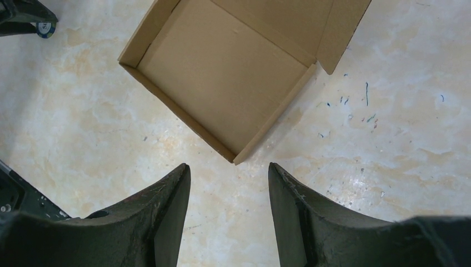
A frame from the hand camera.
Does the extended centerline of the gripper come within 2 cm of the box at pixel (221,55)?
A. No
B. Yes
A

After a 13 cm push forward along its pointing axis, is the end effector still shy of the box at pixel (221,55)?
A. Yes
B. No
A

Teleop check — nudging the hand 56 cm forward, would it still be short of the blue poker chip at pixel (44,27)?
A. No
B. Yes
A

Left or right: which way must the jaws travel to line up with the blue poker chip at pixel (44,27)?
A. right
B. left
B

